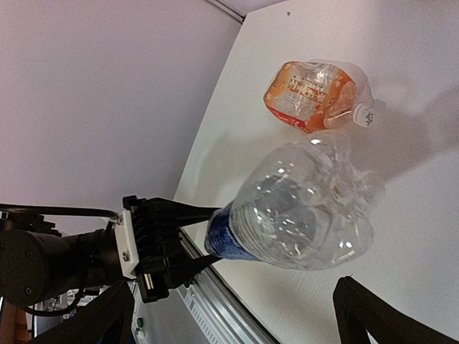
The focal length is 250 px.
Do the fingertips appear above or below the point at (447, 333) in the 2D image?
above
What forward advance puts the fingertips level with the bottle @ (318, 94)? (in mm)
315
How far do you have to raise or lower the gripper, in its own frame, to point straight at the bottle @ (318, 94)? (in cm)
4.6 up
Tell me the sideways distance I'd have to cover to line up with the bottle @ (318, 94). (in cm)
14.0 to the right
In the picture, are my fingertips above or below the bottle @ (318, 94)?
below
